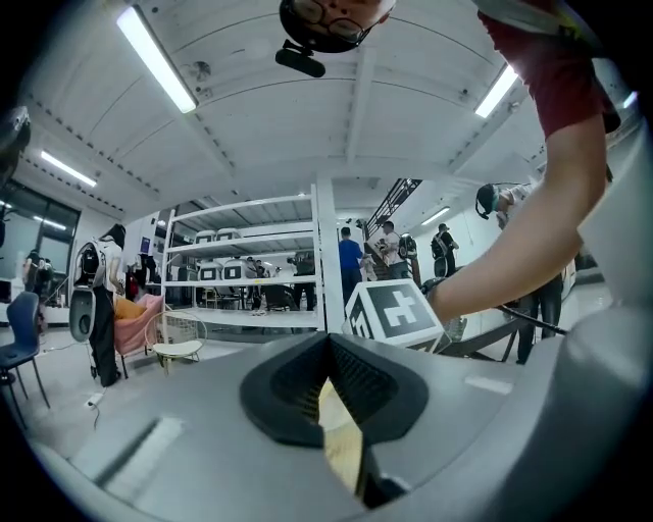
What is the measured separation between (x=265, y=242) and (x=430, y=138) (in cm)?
287.7

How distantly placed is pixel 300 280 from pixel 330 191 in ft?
4.823

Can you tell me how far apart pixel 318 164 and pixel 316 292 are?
206.4 centimetres

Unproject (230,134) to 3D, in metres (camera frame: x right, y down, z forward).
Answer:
(-1.309, -1.699, 1.555)

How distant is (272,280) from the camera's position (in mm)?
1439

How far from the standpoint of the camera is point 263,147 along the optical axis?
75.95 inches

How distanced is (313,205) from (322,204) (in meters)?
0.607

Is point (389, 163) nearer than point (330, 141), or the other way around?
point (330, 141)

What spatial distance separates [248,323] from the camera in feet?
4.432

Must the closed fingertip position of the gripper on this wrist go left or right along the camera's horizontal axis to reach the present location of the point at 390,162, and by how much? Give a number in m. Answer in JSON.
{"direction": "right", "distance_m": 1.120}

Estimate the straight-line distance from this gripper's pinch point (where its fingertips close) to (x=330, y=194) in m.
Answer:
2.296

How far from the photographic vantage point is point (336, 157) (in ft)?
7.613

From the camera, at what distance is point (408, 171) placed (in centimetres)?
232.3

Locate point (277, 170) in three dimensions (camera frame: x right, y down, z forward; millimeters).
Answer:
(-806, -1444, 2283)

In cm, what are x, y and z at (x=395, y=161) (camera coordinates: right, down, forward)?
(123.0, -170.2, 231.6)

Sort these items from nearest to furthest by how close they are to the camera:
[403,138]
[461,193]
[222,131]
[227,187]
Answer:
[222,131] < [403,138] < [227,187] < [461,193]

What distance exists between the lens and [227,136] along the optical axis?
1.572 meters

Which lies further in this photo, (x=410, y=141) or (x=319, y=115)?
(x=410, y=141)

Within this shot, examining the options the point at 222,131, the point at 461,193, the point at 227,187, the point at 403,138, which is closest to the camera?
the point at 222,131

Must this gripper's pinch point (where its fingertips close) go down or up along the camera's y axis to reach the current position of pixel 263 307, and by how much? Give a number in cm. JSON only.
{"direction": "down", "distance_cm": 67.5}

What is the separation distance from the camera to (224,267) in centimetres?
163.4

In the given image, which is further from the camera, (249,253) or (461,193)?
(461,193)

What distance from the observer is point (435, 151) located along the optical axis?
2.026 metres

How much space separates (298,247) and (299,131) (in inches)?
64.18

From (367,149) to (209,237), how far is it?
266.4cm

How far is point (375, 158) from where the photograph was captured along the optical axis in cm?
231.8

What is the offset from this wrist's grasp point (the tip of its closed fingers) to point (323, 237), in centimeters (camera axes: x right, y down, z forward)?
(-3.1, -32.7, 189.7)
